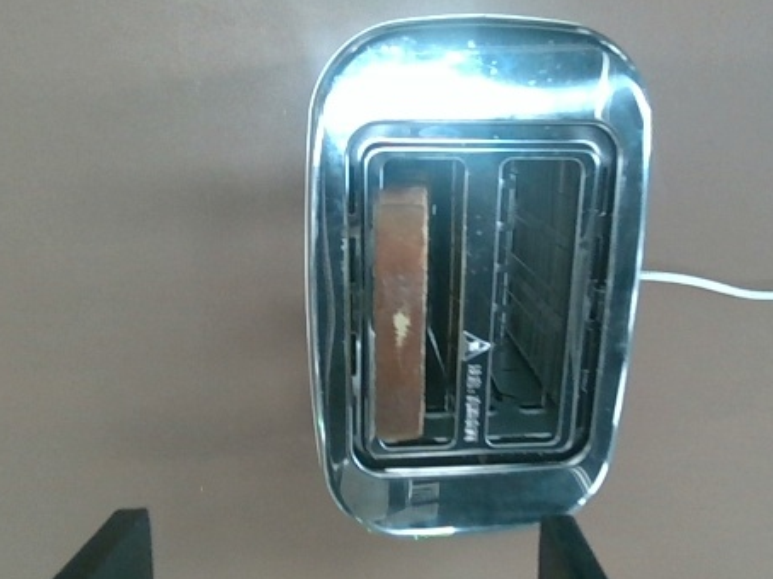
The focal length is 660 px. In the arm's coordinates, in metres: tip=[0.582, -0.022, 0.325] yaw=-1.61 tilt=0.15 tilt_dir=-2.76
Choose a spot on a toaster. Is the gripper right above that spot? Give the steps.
Toaster: pixel (620, 220)
Where the gripper would land: (349, 340)
Offset right in the picture ≈ 0.124 m
Offset up in the picture ≈ 0.052 m
Picture right, in the arm's axes = (cos(yaw), sin(yaw)) = (cos(-1.61), sin(-1.61)) = (-0.039, -0.999)
Picture up, in the arm's axes = (-sin(yaw), cos(yaw)) = (0.999, -0.039)
Move = offset right * picture right + offset up * picture up = 0.124 * (-0.039, -0.999) + 0.052 * (0.999, -0.039) = (0.047, -0.126) m
New position = tip + move = (0.582, -0.022) + (0.047, -0.126) = (0.629, -0.148) m
Length of the move = sqrt(0.047^2 + (-0.126)^2) = 0.134 m
Lined up (within 0.02 m)? 0.134 >= 0.02, so no
